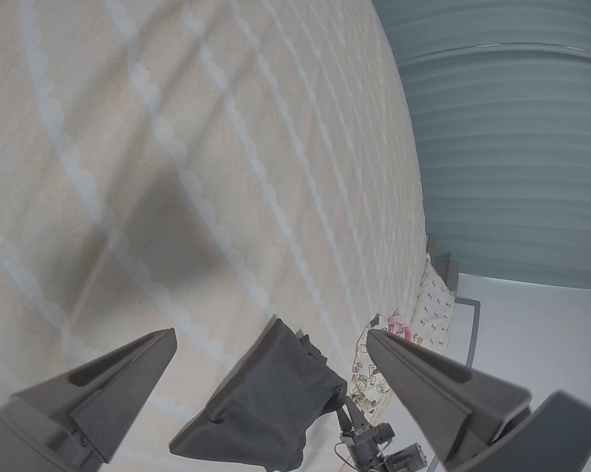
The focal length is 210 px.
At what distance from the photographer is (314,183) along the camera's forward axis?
0.293 m

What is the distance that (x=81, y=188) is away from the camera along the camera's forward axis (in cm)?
9.5

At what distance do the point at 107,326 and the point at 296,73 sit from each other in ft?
1.185

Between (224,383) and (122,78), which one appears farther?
(224,383)

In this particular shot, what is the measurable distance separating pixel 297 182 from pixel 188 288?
17.9 cm

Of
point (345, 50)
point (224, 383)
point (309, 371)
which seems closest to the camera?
point (224, 383)

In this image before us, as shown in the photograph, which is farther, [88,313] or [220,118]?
[220,118]

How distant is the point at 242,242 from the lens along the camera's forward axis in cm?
20.7

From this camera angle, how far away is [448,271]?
5.014 ft

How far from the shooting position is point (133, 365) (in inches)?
2.10

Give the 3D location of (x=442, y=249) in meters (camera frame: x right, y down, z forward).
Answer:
(1.287, 0.114, 1.636)

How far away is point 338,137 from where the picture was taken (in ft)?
1.112

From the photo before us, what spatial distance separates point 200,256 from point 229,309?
66 millimetres

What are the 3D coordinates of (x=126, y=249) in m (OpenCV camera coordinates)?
(-0.123, 0.010, 0.124)

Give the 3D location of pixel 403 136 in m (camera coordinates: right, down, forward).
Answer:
(0.430, -0.382, 0.731)

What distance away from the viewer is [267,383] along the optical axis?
22.1 centimetres

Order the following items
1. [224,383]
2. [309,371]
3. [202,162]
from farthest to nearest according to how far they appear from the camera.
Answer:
1. [309,371]
2. [224,383]
3. [202,162]

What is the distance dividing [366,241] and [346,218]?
0.113 metres

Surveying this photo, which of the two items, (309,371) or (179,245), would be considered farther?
(309,371)

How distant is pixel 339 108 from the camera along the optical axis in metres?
0.341

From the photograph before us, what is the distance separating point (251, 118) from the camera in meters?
0.200

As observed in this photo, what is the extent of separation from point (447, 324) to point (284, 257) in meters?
1.492

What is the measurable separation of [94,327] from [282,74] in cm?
33.6
